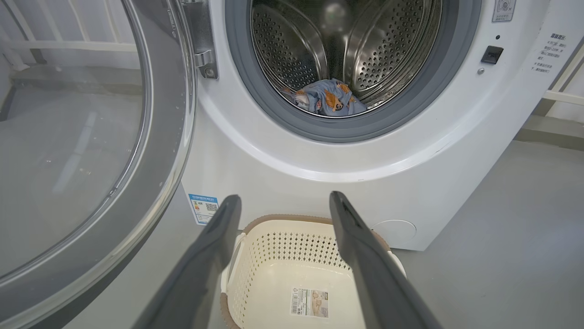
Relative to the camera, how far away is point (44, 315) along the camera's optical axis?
0.111 m

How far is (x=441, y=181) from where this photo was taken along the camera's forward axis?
390 mm

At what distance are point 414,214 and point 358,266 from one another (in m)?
0.451

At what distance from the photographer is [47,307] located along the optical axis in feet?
0.364

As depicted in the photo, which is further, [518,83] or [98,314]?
[98,314]

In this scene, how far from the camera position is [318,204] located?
459 mm

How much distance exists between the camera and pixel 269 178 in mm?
431

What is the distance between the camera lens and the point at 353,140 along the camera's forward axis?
381 millimetres

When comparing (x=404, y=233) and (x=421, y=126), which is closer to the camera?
(x=421, y=126)

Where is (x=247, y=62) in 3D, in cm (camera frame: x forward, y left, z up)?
(32.0, 6.0, 14.0)

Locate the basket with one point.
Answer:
(292, 242)

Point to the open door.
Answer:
[91, 136]

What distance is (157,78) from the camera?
0.732 feet

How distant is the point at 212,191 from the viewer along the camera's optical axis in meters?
0.478

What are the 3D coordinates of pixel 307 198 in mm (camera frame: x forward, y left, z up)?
(453, -38, -79)

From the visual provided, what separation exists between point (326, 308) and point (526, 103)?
0.473 m

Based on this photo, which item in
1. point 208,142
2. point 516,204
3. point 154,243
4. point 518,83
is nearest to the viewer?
point 518,83

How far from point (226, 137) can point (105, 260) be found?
0.260 meters

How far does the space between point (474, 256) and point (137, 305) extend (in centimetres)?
77.4
